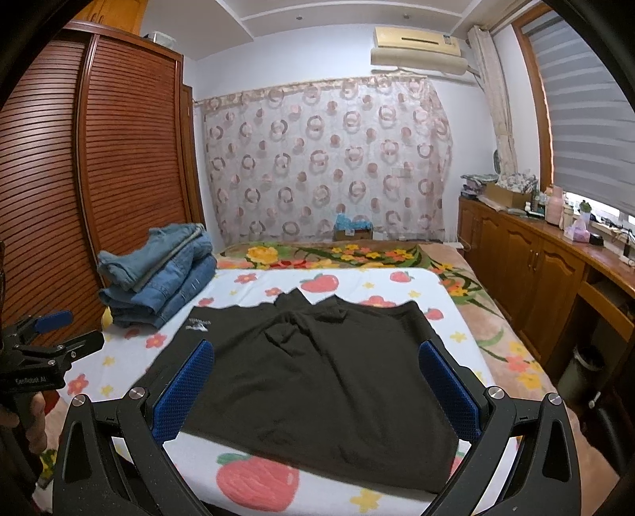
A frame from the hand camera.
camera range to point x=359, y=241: 1.49 metres
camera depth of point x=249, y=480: 0.13 metres
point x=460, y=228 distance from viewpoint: 1.92 metres
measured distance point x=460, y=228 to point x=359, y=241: 1.13 metres
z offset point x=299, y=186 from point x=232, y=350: 1.82 metres
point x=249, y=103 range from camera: 1.84 metres
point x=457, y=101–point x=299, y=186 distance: 1.67 metres
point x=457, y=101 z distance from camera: 1.52 metres
